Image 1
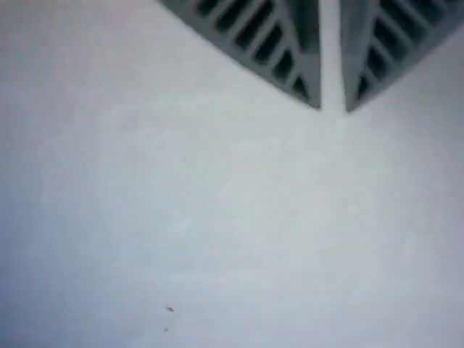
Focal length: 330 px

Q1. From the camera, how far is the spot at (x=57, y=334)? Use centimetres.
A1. 15.2 cm

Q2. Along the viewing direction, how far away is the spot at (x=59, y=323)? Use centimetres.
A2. 15.3 cm

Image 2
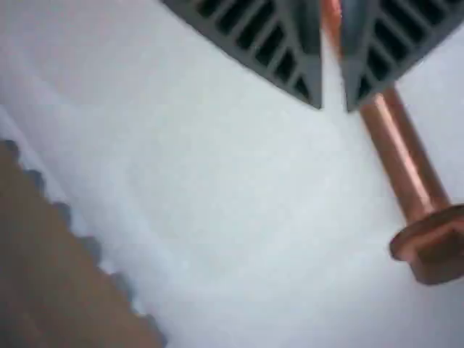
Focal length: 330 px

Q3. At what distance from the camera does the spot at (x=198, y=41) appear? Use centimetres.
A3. 14.6 cm

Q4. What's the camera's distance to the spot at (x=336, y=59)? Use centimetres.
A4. 16.3 cm

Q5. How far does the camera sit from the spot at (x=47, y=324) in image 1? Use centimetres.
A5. 15.3 cm

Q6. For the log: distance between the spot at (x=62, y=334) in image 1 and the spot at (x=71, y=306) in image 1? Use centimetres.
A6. 1.2 cm

